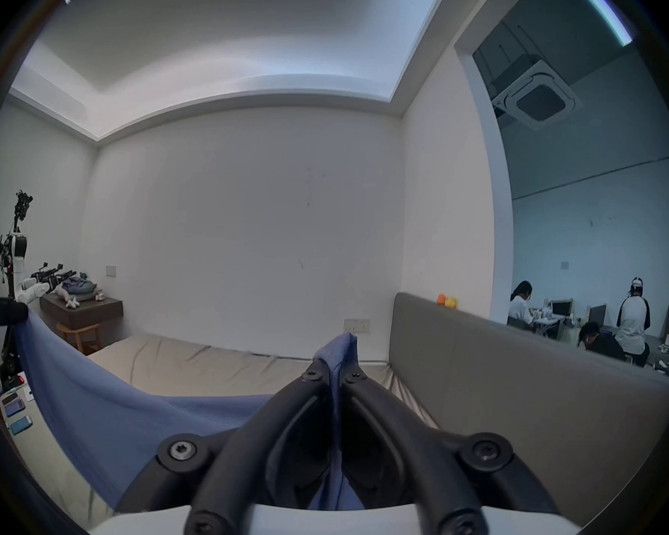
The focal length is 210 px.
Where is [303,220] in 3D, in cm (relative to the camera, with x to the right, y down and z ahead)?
(-20.5, -31.2, 138.1)

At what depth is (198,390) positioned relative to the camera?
0.799m

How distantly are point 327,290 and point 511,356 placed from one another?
112.1cm

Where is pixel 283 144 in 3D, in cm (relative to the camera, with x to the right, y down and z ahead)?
(-36.7, -89.0, 136.4)

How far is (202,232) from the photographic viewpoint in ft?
4.341

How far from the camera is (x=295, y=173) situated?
1.374 meters

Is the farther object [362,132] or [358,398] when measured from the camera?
[362,132]

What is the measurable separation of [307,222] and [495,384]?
130.2 centimetres

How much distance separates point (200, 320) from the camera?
52.10 inches

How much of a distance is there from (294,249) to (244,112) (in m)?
1.227

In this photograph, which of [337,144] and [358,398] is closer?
[358,398]

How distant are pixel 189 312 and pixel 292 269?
2.772 ft

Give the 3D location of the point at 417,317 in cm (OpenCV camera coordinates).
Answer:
(42.0, 25.2, 101.5)

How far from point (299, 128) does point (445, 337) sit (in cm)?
161.2

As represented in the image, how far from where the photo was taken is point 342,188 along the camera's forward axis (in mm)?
1399

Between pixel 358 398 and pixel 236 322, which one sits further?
pixel 236 322

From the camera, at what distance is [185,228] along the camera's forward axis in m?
1.311

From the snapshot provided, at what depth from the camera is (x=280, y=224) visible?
1370mm

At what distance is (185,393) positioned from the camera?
749mm

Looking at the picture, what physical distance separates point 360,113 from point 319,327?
1639 mm

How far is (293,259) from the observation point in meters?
1.378
